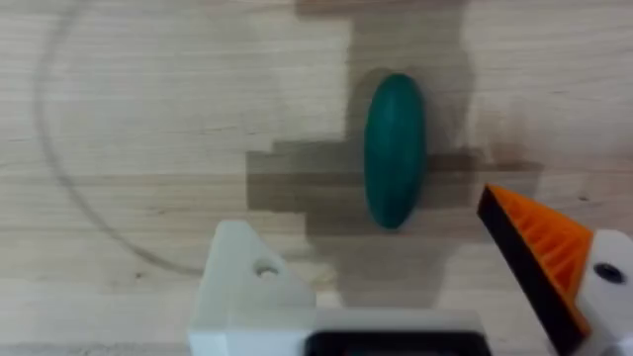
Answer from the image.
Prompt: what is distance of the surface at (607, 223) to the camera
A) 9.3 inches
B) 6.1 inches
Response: A)

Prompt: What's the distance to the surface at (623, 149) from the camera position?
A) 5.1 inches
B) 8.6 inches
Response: B)

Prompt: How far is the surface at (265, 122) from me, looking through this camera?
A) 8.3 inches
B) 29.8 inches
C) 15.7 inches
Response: A)

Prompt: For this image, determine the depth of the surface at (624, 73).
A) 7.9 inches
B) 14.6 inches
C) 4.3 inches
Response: A)

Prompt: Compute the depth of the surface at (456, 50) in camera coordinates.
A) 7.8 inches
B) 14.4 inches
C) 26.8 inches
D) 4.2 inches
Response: A)

